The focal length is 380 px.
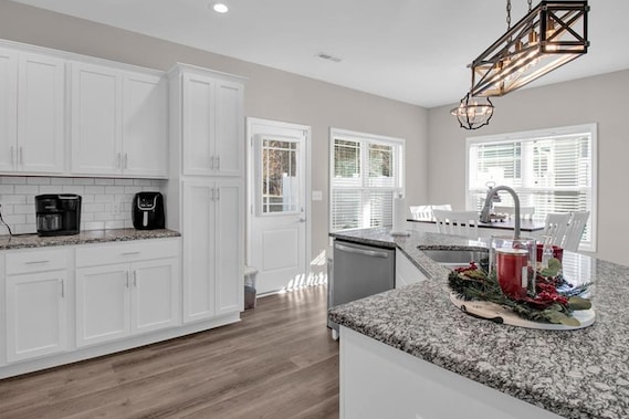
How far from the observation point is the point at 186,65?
10.3 feet

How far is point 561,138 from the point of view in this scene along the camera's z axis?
17.0 ft

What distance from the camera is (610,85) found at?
15.5 feet

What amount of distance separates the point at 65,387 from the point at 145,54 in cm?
288

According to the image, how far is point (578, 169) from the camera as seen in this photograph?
507 cm

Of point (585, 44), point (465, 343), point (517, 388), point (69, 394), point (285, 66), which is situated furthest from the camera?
point (285, 66)

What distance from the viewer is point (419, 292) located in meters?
1.33

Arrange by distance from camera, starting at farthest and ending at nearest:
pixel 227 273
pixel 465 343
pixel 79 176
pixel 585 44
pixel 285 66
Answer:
pixel 285 66
pixel 227 273
pixel 79 176
pixel 585 44
pixel 465 343

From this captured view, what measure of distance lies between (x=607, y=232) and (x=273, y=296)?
422 centimetres

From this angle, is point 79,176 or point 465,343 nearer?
point 465,343

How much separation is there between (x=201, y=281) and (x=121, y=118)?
154 centimetres

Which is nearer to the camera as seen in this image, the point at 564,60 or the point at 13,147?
the point at 564,60

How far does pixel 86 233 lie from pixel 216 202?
1072 mm

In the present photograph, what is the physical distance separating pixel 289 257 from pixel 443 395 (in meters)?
3.95

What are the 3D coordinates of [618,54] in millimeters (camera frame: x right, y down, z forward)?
(3242, -1653, 4140)

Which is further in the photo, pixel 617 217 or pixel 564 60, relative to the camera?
pixel 617 217

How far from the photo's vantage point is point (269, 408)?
2199mm

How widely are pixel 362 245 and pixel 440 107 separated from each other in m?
4.59

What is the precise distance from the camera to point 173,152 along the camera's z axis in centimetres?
327

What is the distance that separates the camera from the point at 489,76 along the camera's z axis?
208cm

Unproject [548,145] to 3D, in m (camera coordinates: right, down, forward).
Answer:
(3.25, -0.89, 5.34)

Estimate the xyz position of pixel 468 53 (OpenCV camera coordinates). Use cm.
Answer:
(164, -167, 409)

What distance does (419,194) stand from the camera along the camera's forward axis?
6.57 metres
